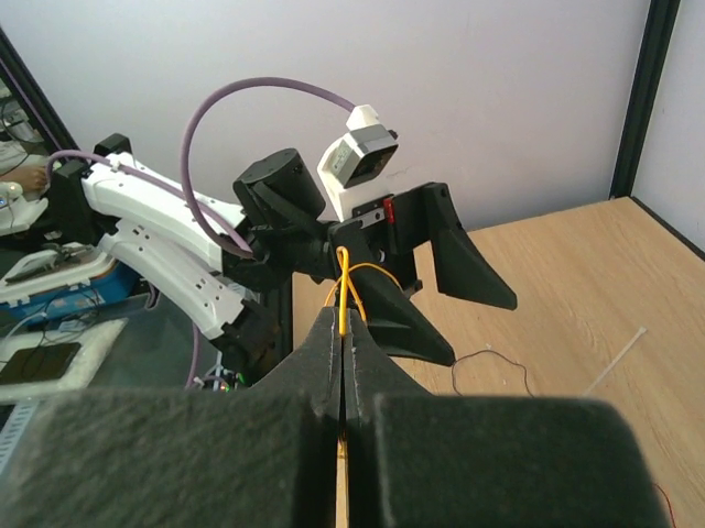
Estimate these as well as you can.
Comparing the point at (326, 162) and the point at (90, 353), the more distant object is the point at (90, 353).
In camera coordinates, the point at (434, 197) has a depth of 367 mm.
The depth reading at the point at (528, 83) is 777 mm.
